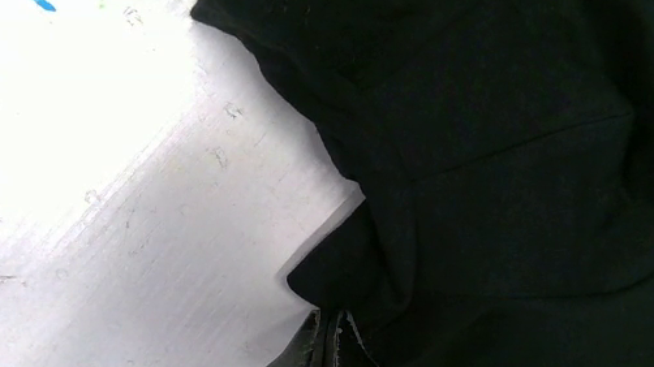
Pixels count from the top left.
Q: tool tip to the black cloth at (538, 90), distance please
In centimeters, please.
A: 9 centimeters
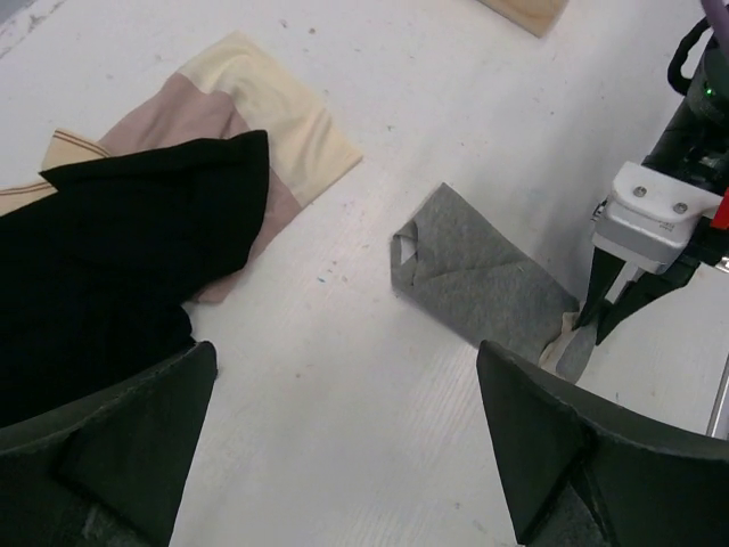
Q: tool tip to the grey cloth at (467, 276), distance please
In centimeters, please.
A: 25 centimeters
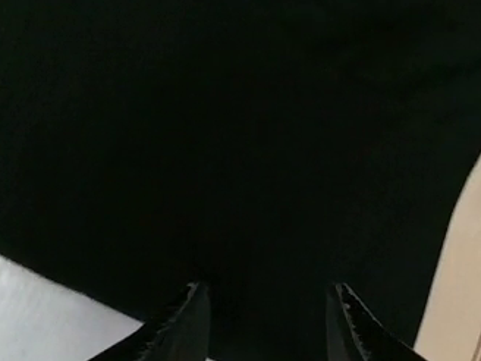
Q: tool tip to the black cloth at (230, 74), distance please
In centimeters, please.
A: 8 centimeters
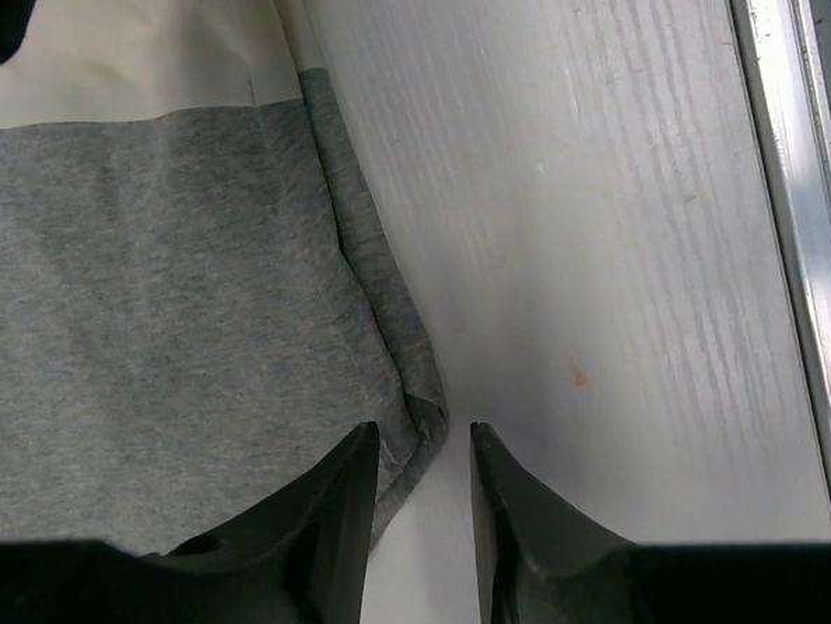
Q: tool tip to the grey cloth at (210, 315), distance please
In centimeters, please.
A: 8 centimeters
